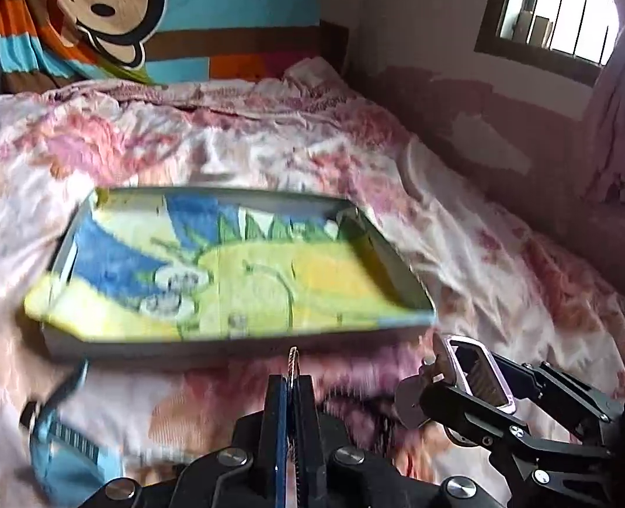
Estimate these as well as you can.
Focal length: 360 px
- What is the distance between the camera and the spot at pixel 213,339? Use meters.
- 0.247 meters.
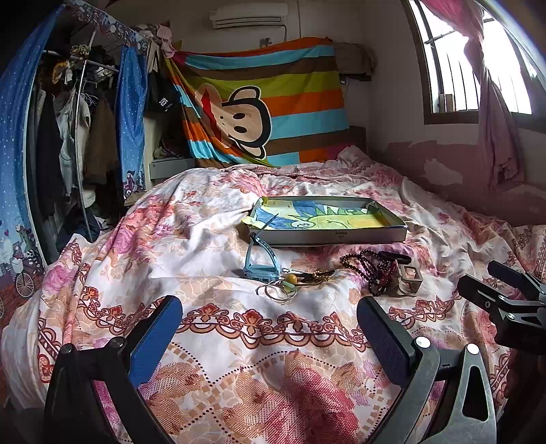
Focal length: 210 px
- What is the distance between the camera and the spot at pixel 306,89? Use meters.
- 1.530 meters.
